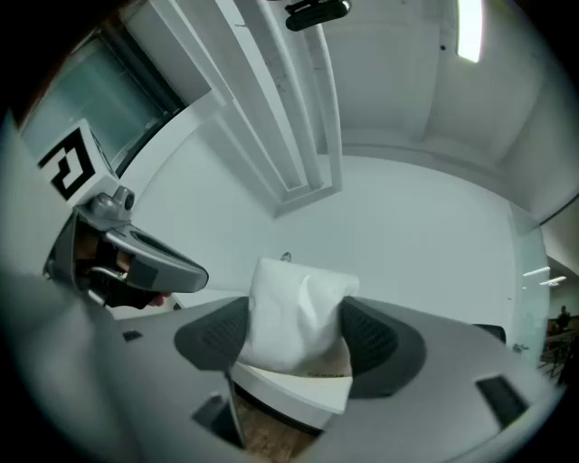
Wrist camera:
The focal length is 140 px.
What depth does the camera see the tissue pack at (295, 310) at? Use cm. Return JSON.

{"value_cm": 9}

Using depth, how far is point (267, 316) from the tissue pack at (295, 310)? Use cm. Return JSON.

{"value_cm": 2}

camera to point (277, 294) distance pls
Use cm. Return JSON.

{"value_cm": 9}

